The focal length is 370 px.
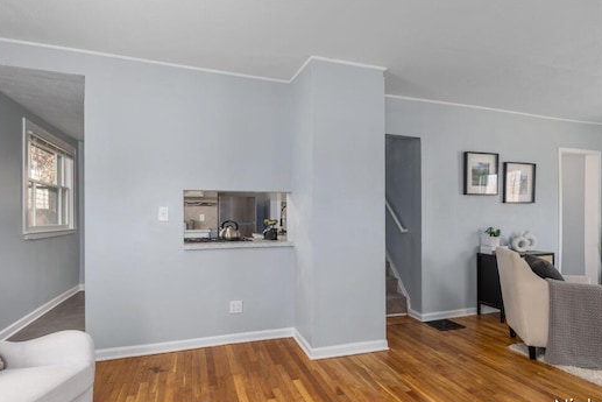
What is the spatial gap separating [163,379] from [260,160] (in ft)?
6.32

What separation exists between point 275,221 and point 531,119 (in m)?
3.48

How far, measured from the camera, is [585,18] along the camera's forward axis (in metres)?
2.38

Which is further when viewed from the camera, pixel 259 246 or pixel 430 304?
pixel 430 304

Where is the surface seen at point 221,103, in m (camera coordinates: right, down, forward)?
(-0.70, -0.86, 3.33)

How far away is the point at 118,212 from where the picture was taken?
9.96 feet

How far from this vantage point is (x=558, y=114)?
15.2 ft

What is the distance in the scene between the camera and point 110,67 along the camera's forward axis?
3.03 m

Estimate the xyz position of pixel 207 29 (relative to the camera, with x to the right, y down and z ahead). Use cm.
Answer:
(-63, -116, 257)

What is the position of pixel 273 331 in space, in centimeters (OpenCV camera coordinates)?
(-26, 121, 341)

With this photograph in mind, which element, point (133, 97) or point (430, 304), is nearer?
point (133, 97)

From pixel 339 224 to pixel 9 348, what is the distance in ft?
7.27

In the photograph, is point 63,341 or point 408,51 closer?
point 63,341

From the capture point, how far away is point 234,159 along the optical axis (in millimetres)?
3349

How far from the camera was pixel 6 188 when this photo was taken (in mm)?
3533

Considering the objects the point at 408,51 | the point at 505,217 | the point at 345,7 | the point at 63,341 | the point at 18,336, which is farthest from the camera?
the point at 505,217

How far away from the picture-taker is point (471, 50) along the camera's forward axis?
9.45 ft

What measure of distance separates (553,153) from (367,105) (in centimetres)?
314

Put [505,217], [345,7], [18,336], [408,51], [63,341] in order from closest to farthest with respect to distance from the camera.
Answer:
[63,341] < [345,7] < [408,51] < [18,336] < [505,217]

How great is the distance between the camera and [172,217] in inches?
125

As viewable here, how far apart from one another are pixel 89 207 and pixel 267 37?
6.25 ft

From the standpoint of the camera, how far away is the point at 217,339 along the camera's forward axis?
10.6 feet

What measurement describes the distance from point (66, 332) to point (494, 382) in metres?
2.65
